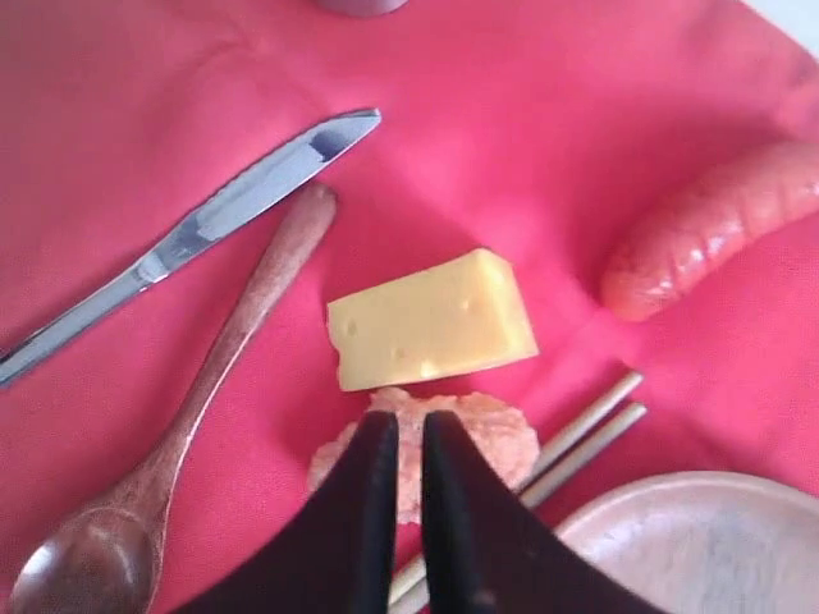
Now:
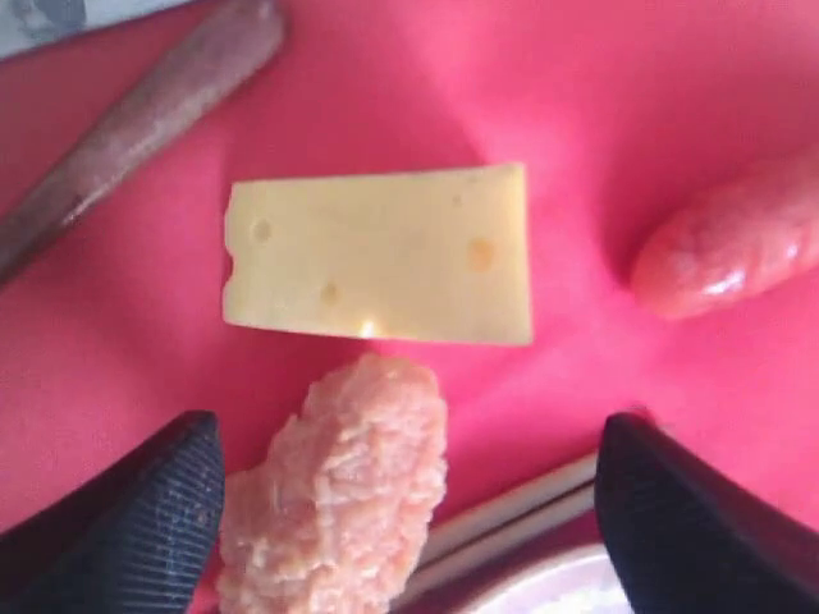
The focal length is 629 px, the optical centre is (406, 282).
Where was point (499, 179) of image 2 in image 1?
[473, 261]
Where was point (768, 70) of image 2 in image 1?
[663, 131]
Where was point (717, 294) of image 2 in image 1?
[657, 295]
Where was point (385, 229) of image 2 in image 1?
[420, 308]
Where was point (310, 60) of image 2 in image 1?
[355, 215]
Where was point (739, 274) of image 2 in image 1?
[666, 278]
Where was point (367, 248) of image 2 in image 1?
[413, 321]
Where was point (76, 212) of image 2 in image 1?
[242, 344]
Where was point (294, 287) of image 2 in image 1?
[377, 356]
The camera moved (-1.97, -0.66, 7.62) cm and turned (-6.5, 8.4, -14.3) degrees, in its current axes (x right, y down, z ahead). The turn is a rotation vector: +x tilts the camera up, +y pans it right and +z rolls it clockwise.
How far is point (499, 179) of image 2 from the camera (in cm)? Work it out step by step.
Match in image 1: (473, 261)
Lens distortion: small
With the camera's turn undone = (473, 261) rotated by (6.5, -8.4, 14.3) degrees = (394, 196)
Shift in x = 394 - 499 = -105 px
Pixels from centre = 394 - 406 = -12 px
Depth = (focal length * move right - pixels from centre * move ahead) / shift = (629 * (-1.97) - (-12) * 7.62) / (-105) = (-1239.13 - (-91.44)) / (-105) = -1147.69 / (-105) = 10.9 cm
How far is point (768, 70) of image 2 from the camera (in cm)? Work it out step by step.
Match in image 1: (663, 131)
Lens distortion: small
With the camera's turn undone = (663, 131) rotated by (6.5, -8.4, 14.3) degrees = (604, 120)
Shift in x = 604 - 768 = -164 px
Pixels from centre = 604 - 406 = 198 px
Depth = (focal length * move right - pixels from centre * move ahead) / shift = (629 * (-1.97) - 198 * 7.62) / (-164) = (-1239.13 - 1508.76) / (-164) = -2747.89 / (-164) = 16.8 cm
